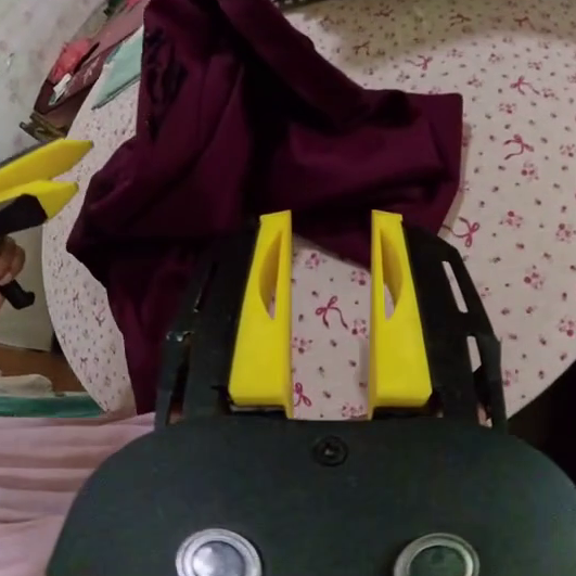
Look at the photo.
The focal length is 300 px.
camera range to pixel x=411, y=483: 0.05 meters
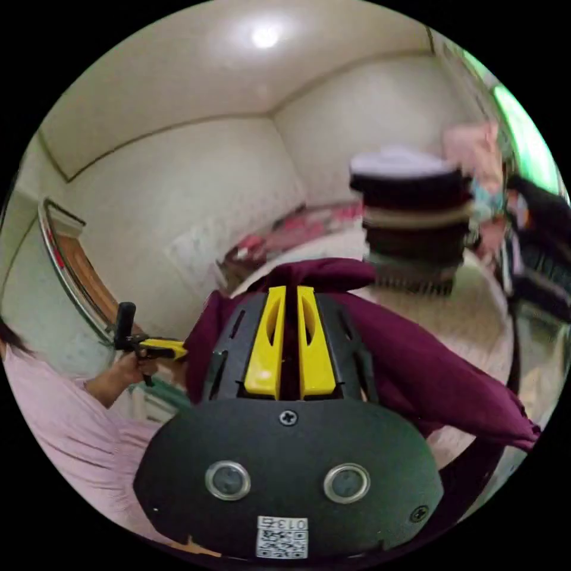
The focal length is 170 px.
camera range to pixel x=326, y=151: 2.02 meters
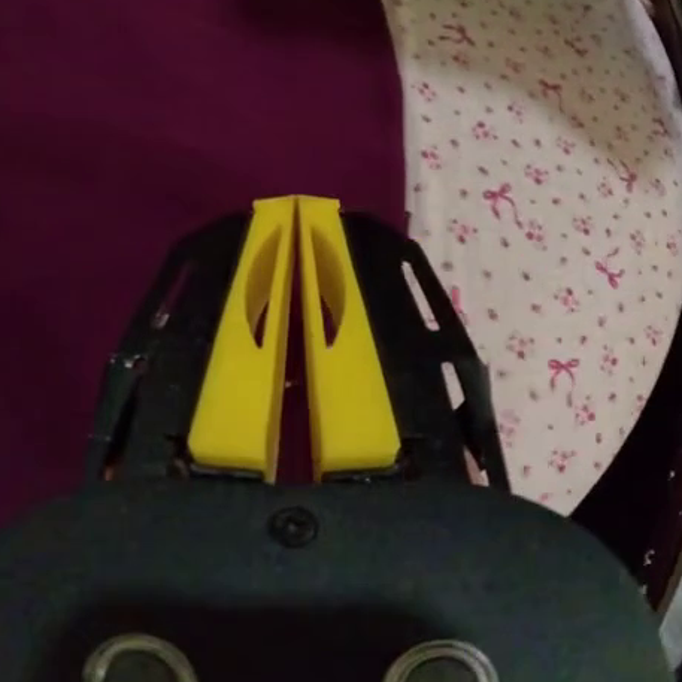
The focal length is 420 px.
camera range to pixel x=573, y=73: 0.28 meters
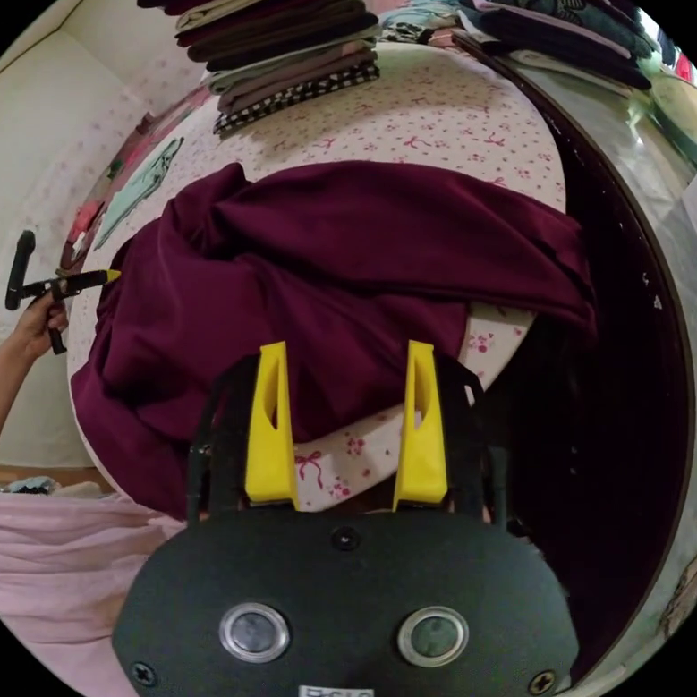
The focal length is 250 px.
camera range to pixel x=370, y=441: 0.18 meters
